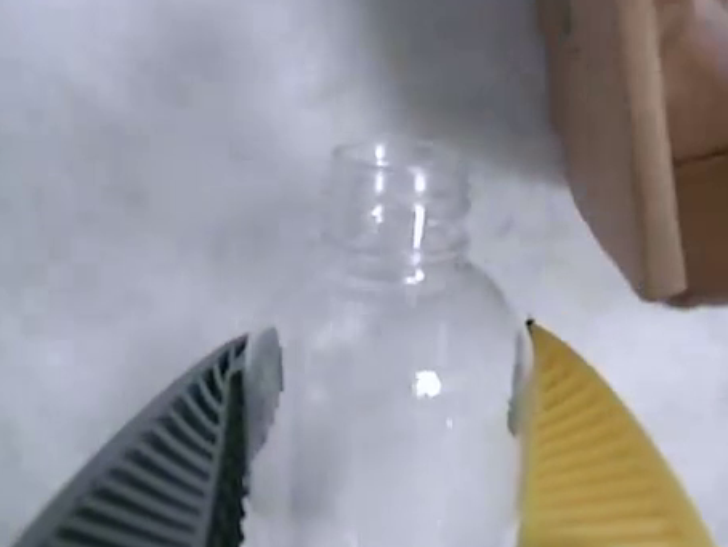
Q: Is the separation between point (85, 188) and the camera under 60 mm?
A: No.
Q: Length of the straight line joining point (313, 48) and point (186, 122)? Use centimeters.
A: 3.0 cm.
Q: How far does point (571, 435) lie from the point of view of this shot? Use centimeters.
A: 10.4 cm.
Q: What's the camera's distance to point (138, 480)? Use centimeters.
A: 9.5 cm.
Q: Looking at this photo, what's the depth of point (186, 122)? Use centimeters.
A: 14.5 cm.
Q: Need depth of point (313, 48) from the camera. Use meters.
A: 0.138 m.
